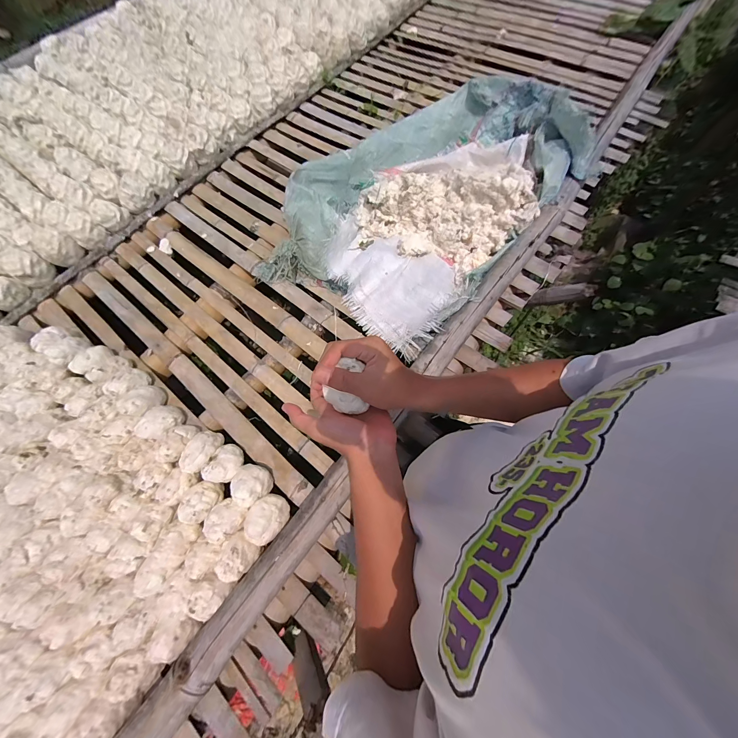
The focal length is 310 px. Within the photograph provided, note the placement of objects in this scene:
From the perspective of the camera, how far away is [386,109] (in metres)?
1.083

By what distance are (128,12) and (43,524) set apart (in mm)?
1954

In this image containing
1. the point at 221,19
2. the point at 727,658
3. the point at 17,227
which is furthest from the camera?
the point at 221,19

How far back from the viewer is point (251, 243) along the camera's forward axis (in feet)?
2.899

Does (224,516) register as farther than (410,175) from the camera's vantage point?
No

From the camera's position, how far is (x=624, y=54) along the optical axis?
1087mm

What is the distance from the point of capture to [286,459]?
62.2 cm

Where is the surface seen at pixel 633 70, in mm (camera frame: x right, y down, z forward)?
(879, -992, 1040)

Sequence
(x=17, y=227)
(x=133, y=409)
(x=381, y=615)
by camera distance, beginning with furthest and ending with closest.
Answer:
(x=17, y=227), (x=133, y=409), (x=381, y=615)

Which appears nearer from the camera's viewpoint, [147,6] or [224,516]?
[224,516]

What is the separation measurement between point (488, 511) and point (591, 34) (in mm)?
1787

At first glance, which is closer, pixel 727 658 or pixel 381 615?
pixel 727 658

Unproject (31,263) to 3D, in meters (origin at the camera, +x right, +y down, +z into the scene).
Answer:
(-0.870, -0.272, 0.807)

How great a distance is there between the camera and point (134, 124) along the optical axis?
1.004 metres

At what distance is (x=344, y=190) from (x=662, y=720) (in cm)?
98.7

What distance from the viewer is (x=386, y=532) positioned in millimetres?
326

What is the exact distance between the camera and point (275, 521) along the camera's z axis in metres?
0.537

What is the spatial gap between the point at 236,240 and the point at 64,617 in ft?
2.838

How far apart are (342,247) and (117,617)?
814mm

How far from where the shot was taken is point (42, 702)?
1.496 ft

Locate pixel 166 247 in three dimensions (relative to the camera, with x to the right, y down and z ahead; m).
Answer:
(-0.576, -0.345, 0.891)

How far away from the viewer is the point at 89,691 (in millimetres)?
465

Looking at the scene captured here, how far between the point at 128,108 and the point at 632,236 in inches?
88.36
